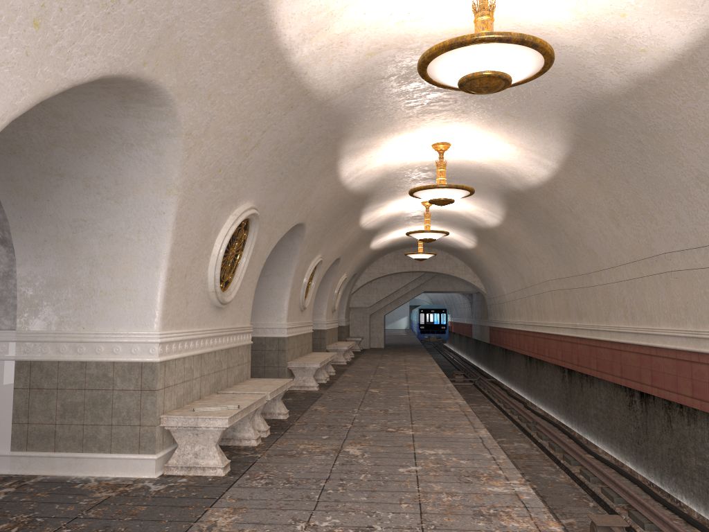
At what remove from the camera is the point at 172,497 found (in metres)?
4.64

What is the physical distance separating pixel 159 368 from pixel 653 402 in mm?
6971

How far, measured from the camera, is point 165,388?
545cm

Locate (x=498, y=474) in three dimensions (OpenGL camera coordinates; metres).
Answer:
(1.26, -1.82, -5.38)

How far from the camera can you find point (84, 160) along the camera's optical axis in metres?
4.87

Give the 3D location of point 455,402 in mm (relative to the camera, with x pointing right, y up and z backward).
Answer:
(1614, -2179, -9836)

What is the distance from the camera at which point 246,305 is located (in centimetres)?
827

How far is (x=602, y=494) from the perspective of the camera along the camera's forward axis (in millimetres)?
8327

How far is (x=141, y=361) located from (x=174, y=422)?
60cm

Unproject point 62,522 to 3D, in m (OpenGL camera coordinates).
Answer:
(-1.94, -1.70, -4.07)

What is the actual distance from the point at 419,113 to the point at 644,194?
2942 mm

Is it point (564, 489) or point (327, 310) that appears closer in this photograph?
point (564, 489)

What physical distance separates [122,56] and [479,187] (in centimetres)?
932

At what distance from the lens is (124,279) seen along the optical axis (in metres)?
5.35

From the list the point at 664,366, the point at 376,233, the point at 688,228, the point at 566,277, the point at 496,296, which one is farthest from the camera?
the point at 496,296

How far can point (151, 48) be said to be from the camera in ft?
12.0

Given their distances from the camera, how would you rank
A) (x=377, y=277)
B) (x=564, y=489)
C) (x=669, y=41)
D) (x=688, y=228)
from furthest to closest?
(x=377, y=277), (x=564, y=489), (x=688, y=228), (x=669, y=41)

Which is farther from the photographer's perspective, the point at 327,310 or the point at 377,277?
the point at 377,277

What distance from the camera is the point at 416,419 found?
26.9 feet

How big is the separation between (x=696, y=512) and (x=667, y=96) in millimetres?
4977

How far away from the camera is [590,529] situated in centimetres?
674

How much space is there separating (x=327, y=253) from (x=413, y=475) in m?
8.78
